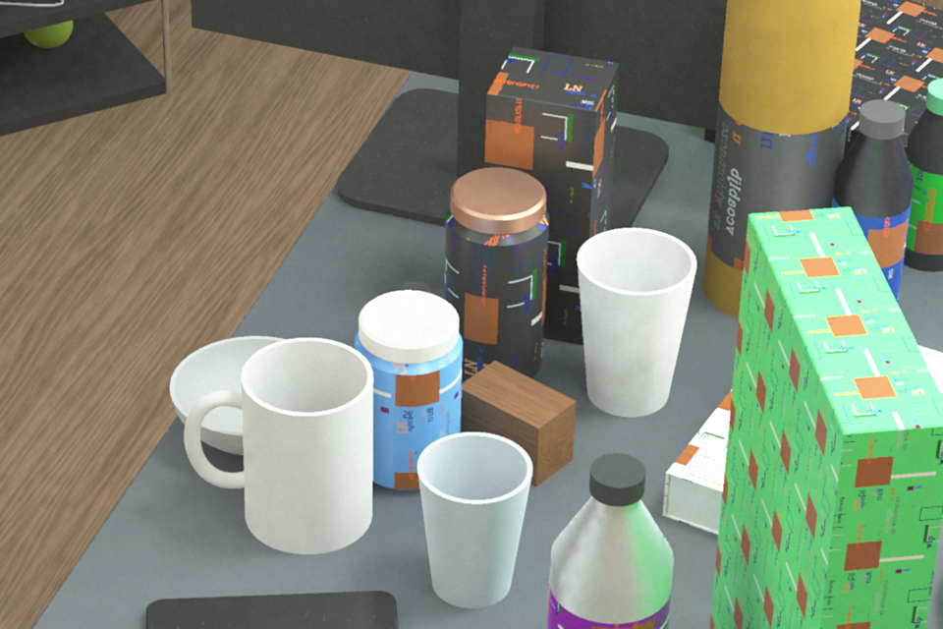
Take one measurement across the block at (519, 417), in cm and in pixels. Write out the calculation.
Actual span ≈ 8.4 cm
Opposite edges: (467, 380), (572, 456)
Apparent span = √((572 - 467)² + (456 - 380)²) = 130 px
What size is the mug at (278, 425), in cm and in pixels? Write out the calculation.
Actual span ≈ 12.9 cm
Opposite edges: (278, 342), (278, 549)
Apparent span = 549 - 342 = 207 px
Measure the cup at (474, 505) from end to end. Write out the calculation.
Actual span ≈ 10.6 cm
Opposite edges: (474, 432), (474, 607)
Apparent span = 607 - 432 = 175 px
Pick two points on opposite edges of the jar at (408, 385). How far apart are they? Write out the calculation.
Actual span ≈ 12.8 cm
Opposite edges: (408, 291), (408, 490)
Apparent span = 490 - 291 = 199 px
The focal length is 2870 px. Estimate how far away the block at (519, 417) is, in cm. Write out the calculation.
Depth = focal length × actual span / apparent span = 2870 × 8.4 / 130 = 185.4 cm
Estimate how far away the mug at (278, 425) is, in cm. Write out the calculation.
Depth = focal length × actual span / apparent span = 2870 × 12.9 / 207 = 178.9 cm
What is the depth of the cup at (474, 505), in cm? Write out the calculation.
Depth = focal length × actual span / apparent span = 2870 × 10.6 / 175 = 173.8 cm
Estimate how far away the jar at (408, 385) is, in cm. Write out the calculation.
Depth = focal length × actual span / apparent span = 2870 × 12.8 / 199 = 184.6 cm
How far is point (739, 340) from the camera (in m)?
1.610
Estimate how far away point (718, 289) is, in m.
2.008
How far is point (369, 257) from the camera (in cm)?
205.8
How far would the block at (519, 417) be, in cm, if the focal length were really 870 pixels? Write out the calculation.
Depth = focal length × actual span / apparent span = 870 × 8.4 / 130 = 56.2 cm
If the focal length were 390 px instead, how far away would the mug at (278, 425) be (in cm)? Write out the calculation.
Depth = focal length × actual span / apparent span = 390 × 12.9 / 207 = 24.3 cm
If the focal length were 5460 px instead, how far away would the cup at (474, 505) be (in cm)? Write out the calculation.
Depth = focal length × actual span / apparent span = 5460 × 10.6 / 175 = 330.7 cm
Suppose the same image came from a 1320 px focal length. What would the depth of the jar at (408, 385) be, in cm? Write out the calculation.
Depth = focal length × actual span / apparent span = 1320 × 12.8 / 199 = 84.9 cm
